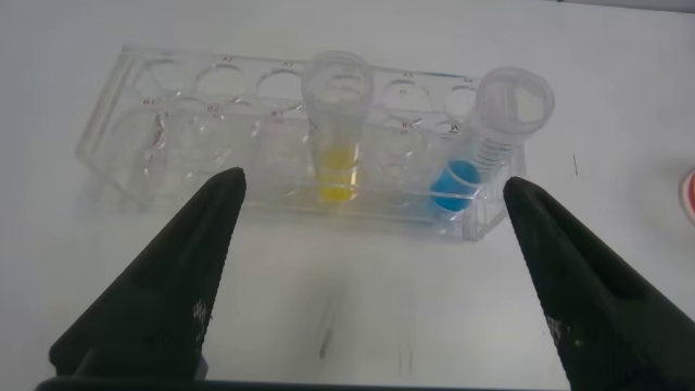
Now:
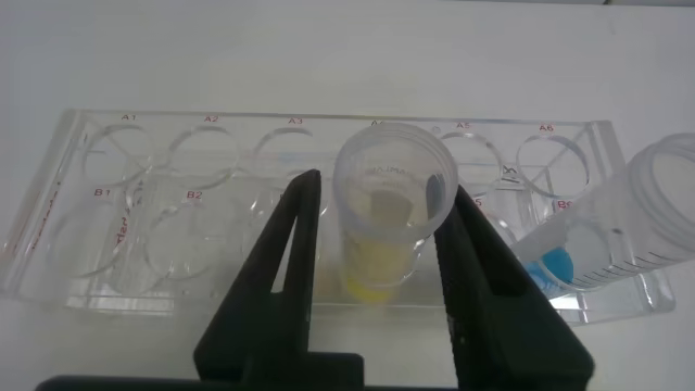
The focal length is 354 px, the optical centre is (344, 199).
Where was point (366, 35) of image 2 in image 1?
[353, 13]
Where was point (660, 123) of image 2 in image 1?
[582, 98]
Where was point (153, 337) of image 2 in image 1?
hidden
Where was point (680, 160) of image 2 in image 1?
[504, 85]
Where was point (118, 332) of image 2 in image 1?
[144, 221]
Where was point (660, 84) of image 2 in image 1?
[588, 68]
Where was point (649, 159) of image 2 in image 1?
[486, 82]
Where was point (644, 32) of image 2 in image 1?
[584, 25]
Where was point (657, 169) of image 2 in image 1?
[489, 89]
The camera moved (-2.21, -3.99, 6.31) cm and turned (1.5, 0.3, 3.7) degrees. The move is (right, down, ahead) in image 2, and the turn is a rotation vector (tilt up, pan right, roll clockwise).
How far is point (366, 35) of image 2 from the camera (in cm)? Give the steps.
Same point in image 1: (353, 13)
Lens distortion: small
With the camera's turn undone = (353, 13) rotated by (-1.5, -0.3, -3.7) degrees = (339, 25)
Shift in x = 339 − 366 = -27 px
Pixels from centre = 339 − 344 = -5 px
Depth = (focal length × move right − pixels from centre × move ahead) ÷ shift = (354 × (-2.21) − (-5) × 6.31) ÷ (-27) = (-782.34 − (-31.55)) ÷ (-27) = -750.79 ÷ (-27) = 27.8 cm
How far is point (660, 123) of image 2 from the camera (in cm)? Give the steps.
Same point in image 1: (582, 98)
Lens distortion: small
With the camera's turn undone = (582, 98) rotated by (-1.5, -0.3, -3.7) degrees = (571, 93)
Shift in x = 571 − 660 = -89 px
Pixels from centre = 571 − 344 = 227 px
Depth = (focal length × move right − pixels from centre × move ahead) ÷ shift = (354 × (-2.21) − 227 × 6.31) ÷ (-89) = (-782.34 − 1432.37) ÷ (-89) = -2214.71 ÷ (-89) = 24.9 cm
